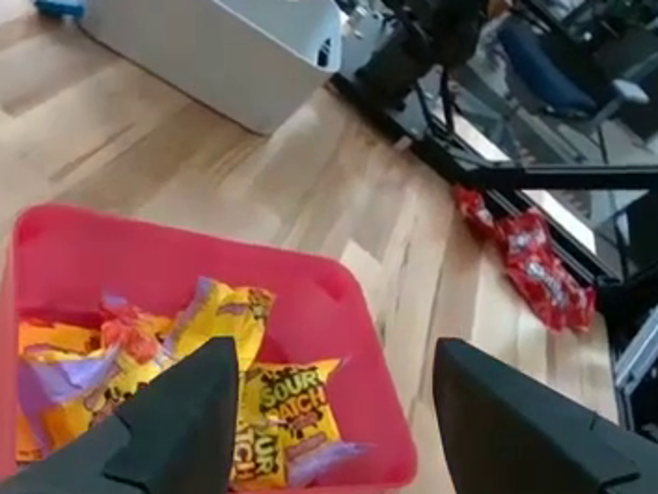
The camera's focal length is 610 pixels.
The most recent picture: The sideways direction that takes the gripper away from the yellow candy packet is right.
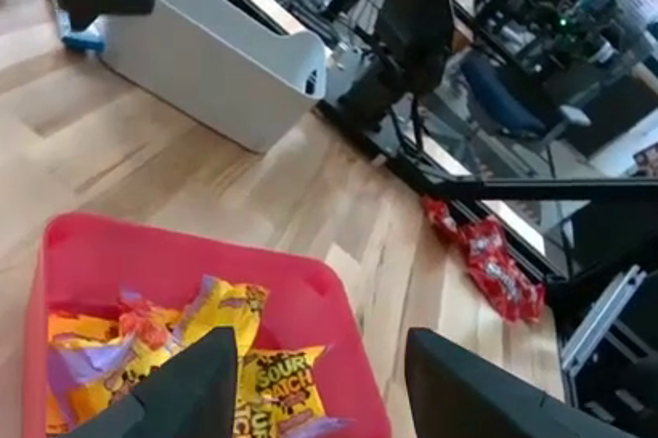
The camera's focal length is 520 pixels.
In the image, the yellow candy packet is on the left.
